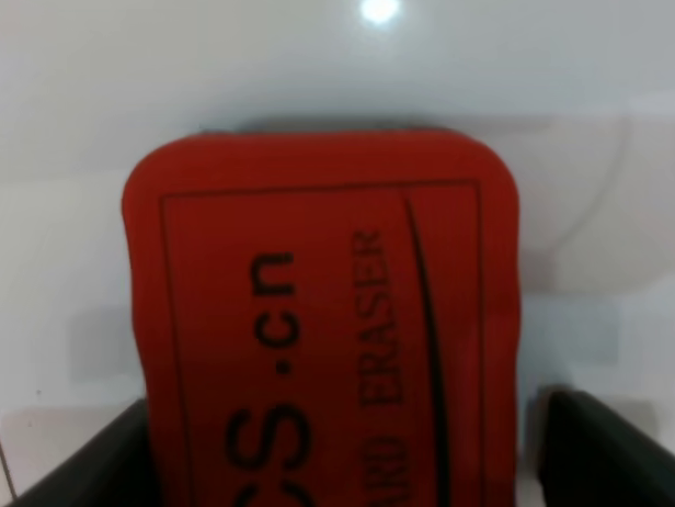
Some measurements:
Question: I'd like the distance from the camera to pixel (x=602, y=221). Measure in centimetres.
Answer: ~12.0 cm.

Question: What is the depth value of pixel (x=260, y=211) (centimetres)?
Answer: ~9.2 cm.

Question: Please tell me the depth of pixel (x=458, y=314) as seen from the camera. Measure in centimetres.
Answer: ~9.6 cm.

Question: Depth estimate for pixel (x=653, y=32), please. Measure in centimetres.
Answer: ~11.3 cm.

Question: How far are pixel (x=653, y=32) and pixel (x=160, y=317) from each other (centimetres)?
Answer: ~9.3 cm.

Question: Distance of pixel (x=389, y=121) from camera < 20 cm? Reply YES or NO.
Answer: YES.

Question: is pixel (x=160, y=317) further away than 4 cm from cam
Reply YES or NO.
Answer: YES.

